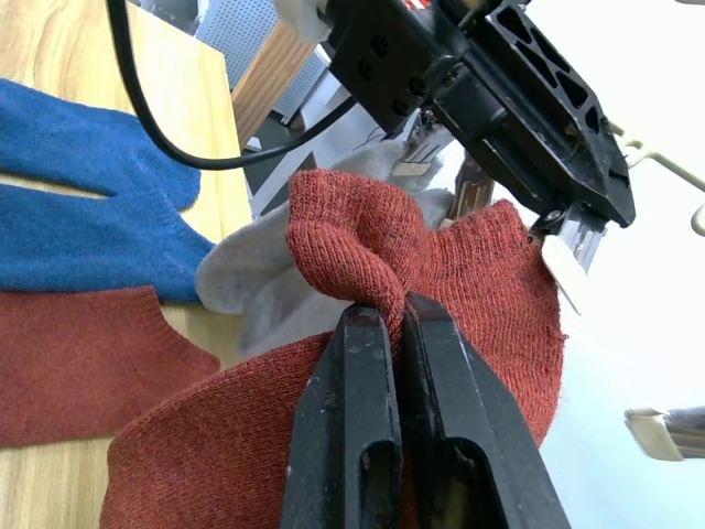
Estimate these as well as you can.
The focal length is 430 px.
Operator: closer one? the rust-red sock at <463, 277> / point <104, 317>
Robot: the rust-red sock at <463, 277>
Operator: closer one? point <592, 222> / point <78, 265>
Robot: point <592, 222>
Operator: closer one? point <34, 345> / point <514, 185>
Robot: point <514, 185>
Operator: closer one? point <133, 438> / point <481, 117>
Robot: point <133, 438>
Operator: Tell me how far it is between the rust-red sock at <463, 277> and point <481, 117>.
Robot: 0.047 m
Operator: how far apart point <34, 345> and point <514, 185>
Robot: 0.240 m
